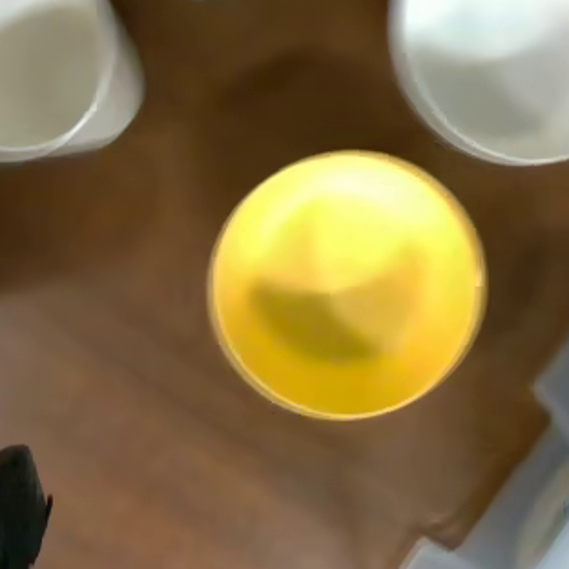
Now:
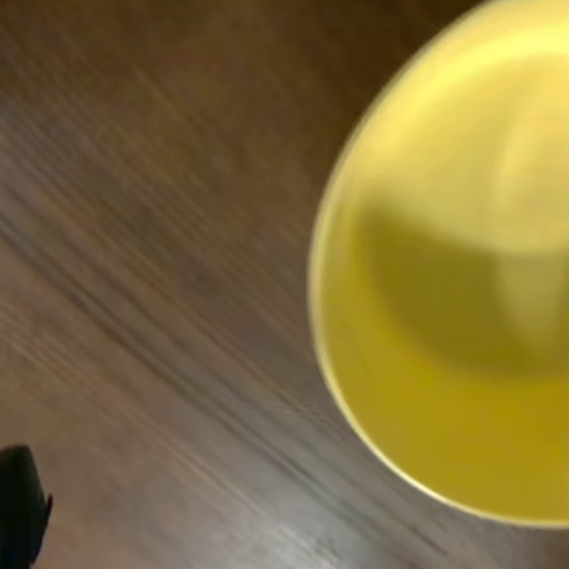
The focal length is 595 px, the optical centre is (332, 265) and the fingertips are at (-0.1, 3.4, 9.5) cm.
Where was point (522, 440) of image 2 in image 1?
[356, 380]
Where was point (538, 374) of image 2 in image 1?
[367, 349]
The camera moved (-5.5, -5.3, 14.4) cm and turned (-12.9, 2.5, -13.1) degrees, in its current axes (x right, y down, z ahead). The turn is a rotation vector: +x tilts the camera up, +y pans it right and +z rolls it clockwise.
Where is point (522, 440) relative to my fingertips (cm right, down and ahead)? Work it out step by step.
Same point in image 1: (356, 380)
Lens distortion: small
With the camera's turn undone = (356, 380) rotated by (12.9, -2.5, 13.1) degrees = (319, 245)
Parallax in x = 319 - 522 = -203 px
Pixels from centre = 319 - 332 = -13 px
Depth = (focal length * move right - pixels from centre * move ahead) / parallax = (595 * (-5.5) - (-13) * 14.4) / (-203) = (-3272.5 - (-187.2)) / (-203) = -3085.3 / (-203) = 15.2 cm
Right of the camera = (x - centre x) * depth / focal length = (522 - 332) * 15.2 / 595 = 4.9 cm
Down from the camera = (y - centre y) * depth / focal length = (440 - 265) * 15.2 / 595 = 4.5 cm
From the fingertips = (right, down, depth) - fingertips = (4.9, 4.5, 15.2) - (-0.1, 3.4, 9.5) = (5.0, 1.1, 5.7) cm
Would closing now pinch that exact spot? no
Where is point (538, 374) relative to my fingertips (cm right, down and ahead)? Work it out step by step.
Same point in image 1: (367, 349)
Lens distortion: small
With the camera's turn undone = (367, 349) rotated by (12.9, -2.5, 13.1) degrees = (336, 218)
Parallax in x = 336 - 538 = -202 px
Pixels from centre = 336 - 332 = 4 px
Depth = (focal length * move right - pixels from centre * move ahead) / parallax = (595 * (-5.5) - 4 * 14.4) / (-202) = (-3272.5 - 57.6) / (-202) = -3330.1 / (-202) = 16.5 cm
Right of the camera = (x - centre x) * depth / focal length = (538 - 332) * 16.5 / 595 = 5.7 cm
Down from the camera = (y - centre y) * depth / focal length = (374 - 265) * 16.5 / 595 = 3.0 cm
From the fingertips = (right, down, depth) - fingertips = (5.7, 3.0, 16.5) - (-0.1, 3.4, 9.5) = (5.8, -0.4, 7.0) cm
Would closing now pinch that exact spot? no
